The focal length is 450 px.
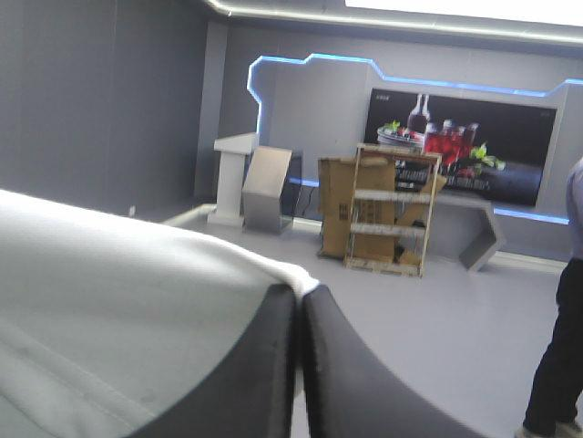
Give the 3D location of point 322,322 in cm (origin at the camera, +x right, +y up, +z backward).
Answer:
(0.7, -2.6, -9.6)

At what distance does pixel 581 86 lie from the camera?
4724mm

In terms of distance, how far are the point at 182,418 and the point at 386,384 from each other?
0.032 meters

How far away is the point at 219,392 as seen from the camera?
0.234ft

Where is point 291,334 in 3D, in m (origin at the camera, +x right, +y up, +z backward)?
(0.000, -0.030, -0.099)

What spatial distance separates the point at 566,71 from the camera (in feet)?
15.750

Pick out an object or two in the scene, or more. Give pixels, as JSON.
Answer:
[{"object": "T-shirt", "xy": [109, 310]}]

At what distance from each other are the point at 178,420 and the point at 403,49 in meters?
5.785

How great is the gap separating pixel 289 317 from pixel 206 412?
37 millimetres

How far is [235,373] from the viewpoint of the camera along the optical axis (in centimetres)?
7.7

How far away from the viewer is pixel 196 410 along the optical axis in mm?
66

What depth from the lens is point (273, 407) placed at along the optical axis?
67 millimetres

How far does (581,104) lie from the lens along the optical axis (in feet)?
15.550

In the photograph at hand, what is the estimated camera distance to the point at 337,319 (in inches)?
3.82
